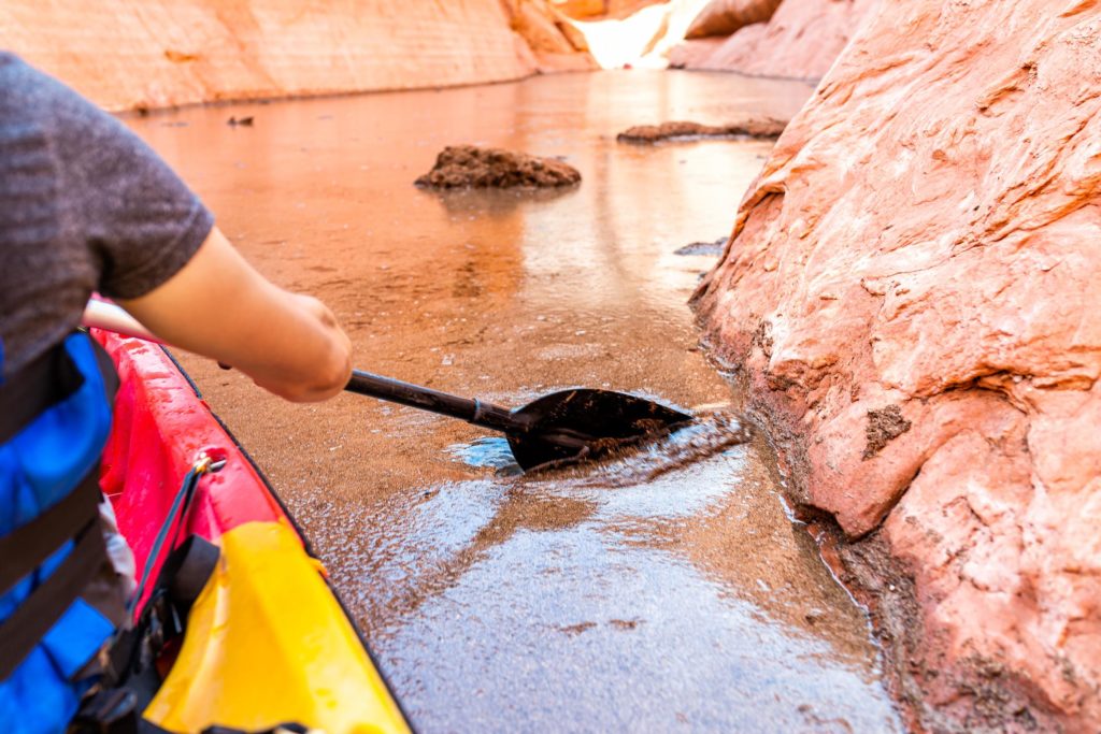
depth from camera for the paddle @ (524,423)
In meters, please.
The depth is 2.02 meters.
